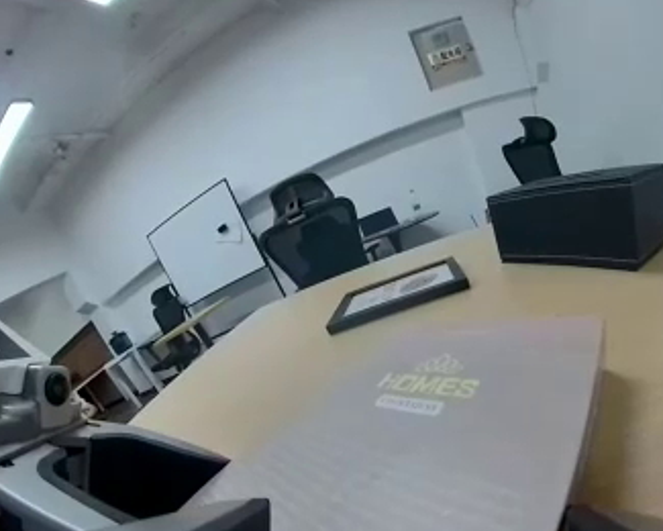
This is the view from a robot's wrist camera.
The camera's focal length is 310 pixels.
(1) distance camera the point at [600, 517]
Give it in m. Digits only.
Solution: 0.04
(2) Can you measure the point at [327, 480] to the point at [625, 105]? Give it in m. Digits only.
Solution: 2.17
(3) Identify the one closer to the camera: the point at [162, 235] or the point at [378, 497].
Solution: point at [378, 497]
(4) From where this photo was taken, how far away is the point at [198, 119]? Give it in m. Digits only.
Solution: 3.07
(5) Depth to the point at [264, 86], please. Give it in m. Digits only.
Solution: 2.82
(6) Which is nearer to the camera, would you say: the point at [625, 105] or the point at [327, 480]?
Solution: point at [327, 480]
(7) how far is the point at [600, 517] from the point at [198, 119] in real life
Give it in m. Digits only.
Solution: 3.66
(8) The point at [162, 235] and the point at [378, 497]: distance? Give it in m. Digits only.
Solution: 3.71
